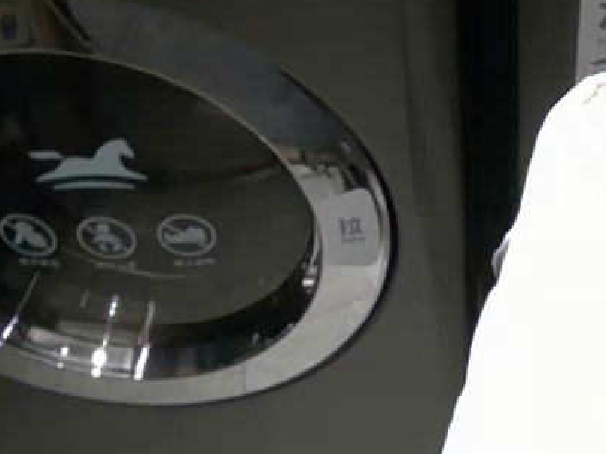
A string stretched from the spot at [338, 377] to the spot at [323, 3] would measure 49.2 centimetres.
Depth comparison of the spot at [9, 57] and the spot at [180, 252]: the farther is the spot at [180, 252].
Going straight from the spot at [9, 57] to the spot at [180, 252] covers 25.2 centimetres.
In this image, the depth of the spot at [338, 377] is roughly 111.4 centimetres.
